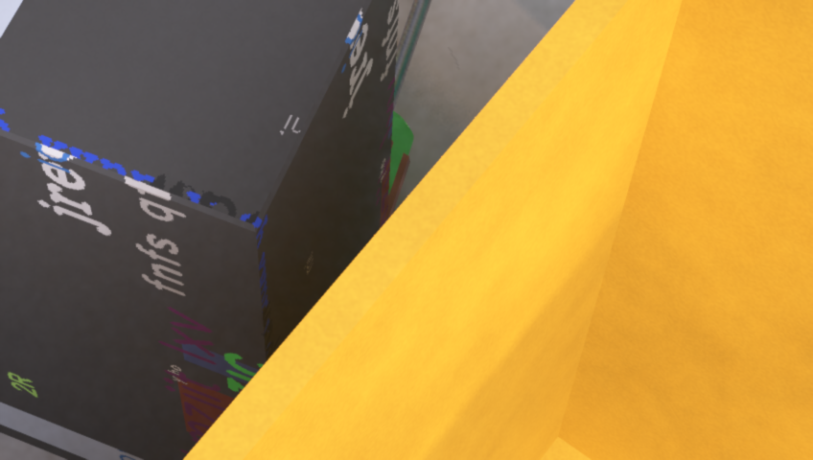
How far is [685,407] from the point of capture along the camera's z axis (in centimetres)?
42.1

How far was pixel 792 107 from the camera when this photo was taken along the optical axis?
312 millimetres

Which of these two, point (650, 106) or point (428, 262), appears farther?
point (650, 106)

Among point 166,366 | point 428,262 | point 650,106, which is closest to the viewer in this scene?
point 428,262

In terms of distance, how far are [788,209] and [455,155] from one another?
9.2cm

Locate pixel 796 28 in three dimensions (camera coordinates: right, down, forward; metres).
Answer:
(0.059, -0.031, 0.296)

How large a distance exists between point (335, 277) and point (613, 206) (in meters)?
0.071

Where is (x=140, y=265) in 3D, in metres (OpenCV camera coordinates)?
(-0.048, 0.006, 0.351)

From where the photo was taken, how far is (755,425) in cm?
40.5

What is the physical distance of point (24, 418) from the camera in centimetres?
45.9

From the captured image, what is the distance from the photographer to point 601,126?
31.2 centimetres

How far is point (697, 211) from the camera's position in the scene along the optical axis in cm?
35.5

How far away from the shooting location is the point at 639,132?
34.3cm

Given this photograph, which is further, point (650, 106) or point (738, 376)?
point (738, 376)

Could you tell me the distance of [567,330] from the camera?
1.308ft

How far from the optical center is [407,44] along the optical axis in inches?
20.40

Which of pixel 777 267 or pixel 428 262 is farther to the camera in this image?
pixel 777 267

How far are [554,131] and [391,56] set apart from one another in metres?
0.097

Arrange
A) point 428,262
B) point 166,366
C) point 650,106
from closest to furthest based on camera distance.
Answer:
point 428,262 < point 650,106 < point 166,366

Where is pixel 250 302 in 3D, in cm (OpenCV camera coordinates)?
(-2.8, 1.3, 34.6)

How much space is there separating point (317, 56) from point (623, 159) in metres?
0.057

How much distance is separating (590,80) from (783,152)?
52 mm

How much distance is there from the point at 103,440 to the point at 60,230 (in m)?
0.110
